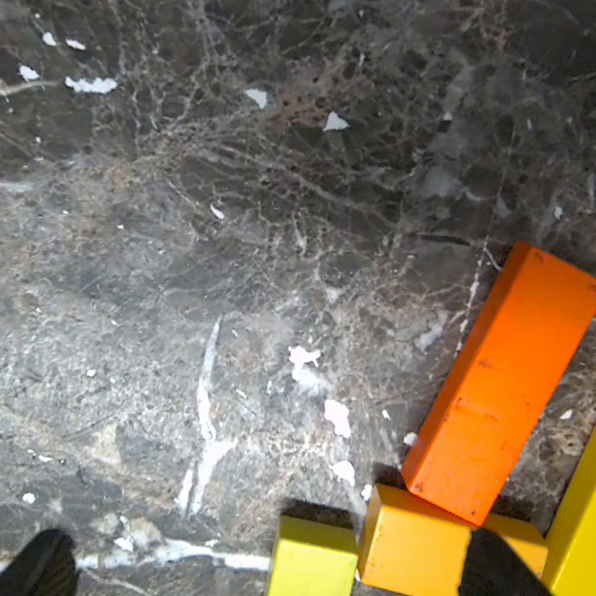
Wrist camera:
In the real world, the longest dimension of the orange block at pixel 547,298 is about 8.8 centimetres.
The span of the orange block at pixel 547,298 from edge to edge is 3.2 centimetres.
